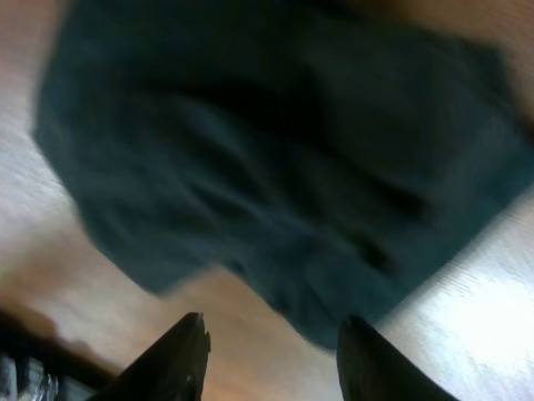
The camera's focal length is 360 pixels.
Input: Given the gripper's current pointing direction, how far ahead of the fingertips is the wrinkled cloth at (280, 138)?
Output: About 11.3 centimeters
